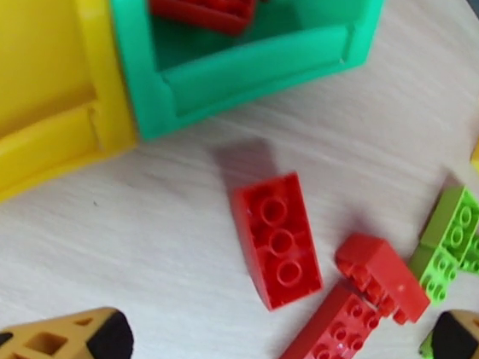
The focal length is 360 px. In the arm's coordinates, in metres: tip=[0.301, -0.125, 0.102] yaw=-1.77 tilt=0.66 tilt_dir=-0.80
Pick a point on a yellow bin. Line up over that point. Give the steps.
Yellow bin: pixel (12, 63)
Where the gripper would land: (207, 261)
Error right in the picture ≈ -0.109 m
Error up in the picture ≈ 0.098 m
Picture right, in the arm's axes = (cos(yaw), sin(yaw)) = (cos(-1.77), sin(-1.77)) = (-0.198, -0.980)
Picture up, in the arm's axes = (-sin(yaw), cos(yaw)) = (0.980, -0.198)
Move = error right × picture right + error up × picture up = -0.109 × (-0.198, -0.980) + 0.098 × (0.980, -0.198) = (0.118, 0.087) m
New position = tip + move = (0.301, -0.125) + (0.118, 0.087) = (0.419, -0.038) m
Distance to move = √(0.118² + 0.087²) = 0.147 m
Lined up before moving (within 0.02 m)? 0.147 ≥ 0.02, so no
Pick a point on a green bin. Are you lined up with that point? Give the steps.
Green bin: pixel (277, 63)
Where the gripper would land: (207, 261)
Error right in the picture ≈ 0.020 m
Error up in the picture ≈ 0.093 m
Picture right, in the arm's axes = (cos(yaw), sin(yaw)) = (cos(-1.77), sin(-1.77)) = (-0.198, -0.980)
Picture up, in the arm's axes = (-sin(yaw), cos(yaw)) = (0.980, -0.198)
Move = error right × picture right + error up × picture up = 0.020 × (-0.198, -0.980) + 0.093 × (0.980, -0.198) = (0.087, -0.038) m
New position = tip + move = (0.301, -0.125) + (0.087, -0.038) = (0.388, -0.163) m
Distance to move = √(0.087² + (-0.038)²) = 0.095 m
Lined up (within 0.02 m)? 0.095 ≥ 0.02, so no
